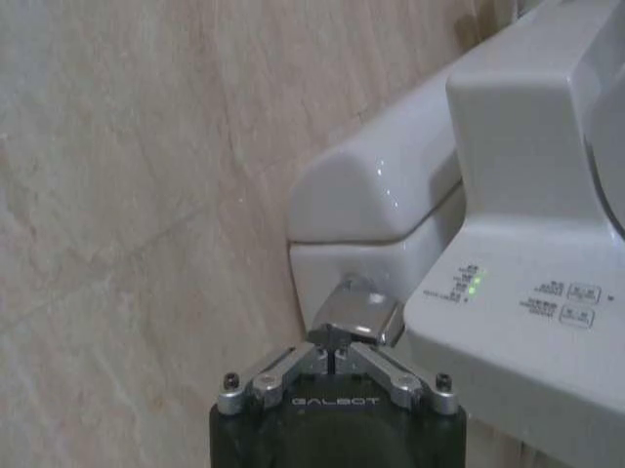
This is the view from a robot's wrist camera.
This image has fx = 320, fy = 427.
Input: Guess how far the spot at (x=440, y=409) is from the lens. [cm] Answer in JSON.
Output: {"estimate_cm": 11.8}
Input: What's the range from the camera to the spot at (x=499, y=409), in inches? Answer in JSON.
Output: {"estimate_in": 7.8}
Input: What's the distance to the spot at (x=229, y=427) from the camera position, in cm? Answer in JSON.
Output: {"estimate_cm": 10.8}
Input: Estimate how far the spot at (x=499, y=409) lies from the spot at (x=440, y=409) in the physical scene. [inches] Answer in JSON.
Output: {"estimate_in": 4.3}
